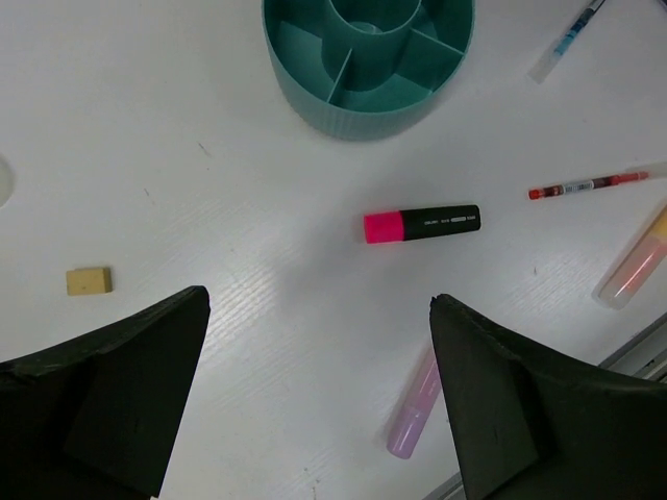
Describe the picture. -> Two dark gripper fingers reach over a white surface holding a round teal organizer, a pink and black marker, a small tan block and several pens and tubes.
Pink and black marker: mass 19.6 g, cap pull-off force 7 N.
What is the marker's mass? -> The marker's mass is 19.6 g.
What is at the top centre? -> It is a round teal organizer with divided compartments.
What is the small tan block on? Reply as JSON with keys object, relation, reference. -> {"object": "small tan block", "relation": "on", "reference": "white surface"}
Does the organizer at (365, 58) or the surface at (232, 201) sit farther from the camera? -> It's the surface at (232, 201).
